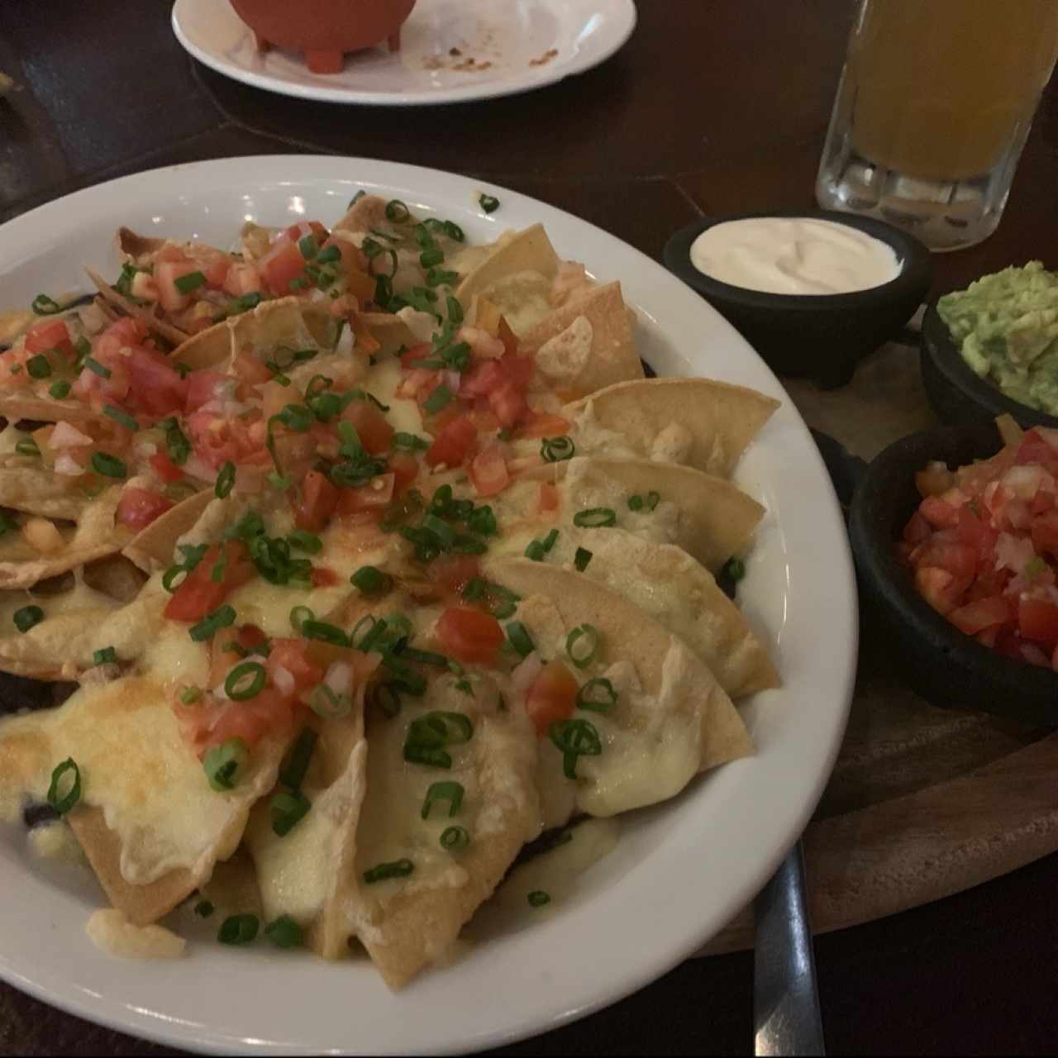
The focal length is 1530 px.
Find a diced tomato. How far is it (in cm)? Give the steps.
Location: (208, 588)
Edges: (170, 619), (246, 550)
Size in pixels = √((246 - 170)² + (619 - 550)²) = 103 px
Physical size ≈ 3.0 cm
Depth = focal length × physical size / size in pixels = 1530 × 3.0 / 103 = 44.6 cm
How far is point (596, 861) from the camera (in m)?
0.428
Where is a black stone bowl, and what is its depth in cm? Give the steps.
Location: (812, 316)
Edges: (667, 267), (914, 311)
Size in pixels = √((914 - 667)² + (311 - 267)²) = 251 px
Physical size ≈ 9.4 cm
Depth = focal length × physical size / size in pixels = 1530 × 9.4 / 251 = 57.3 cm
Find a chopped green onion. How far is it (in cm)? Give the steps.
Location: (298, 760)
Edges: (288, 786), (311, 728)
Size in pixels = √((311 - 288)² + (786 - 728)²) = 62 px
Physical size ≈ 1.7 cm
Depth = focal length × physical size / size in pixels = 1530 × 1.7 / 62 = 42.0 cm
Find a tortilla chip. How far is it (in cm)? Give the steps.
Location: (401, 831)
Edges: (382, 975), (494, 696)
Size in pixels = √((494 - 382)² + (975 - 696)²) = 301 px
Physical size ≈ 8.1 cm
Depth = focal length × physical size / size in pixels = 1530 × 8.1 / 301 = 41.2 cm
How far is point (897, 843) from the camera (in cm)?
44.9
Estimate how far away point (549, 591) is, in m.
0.449
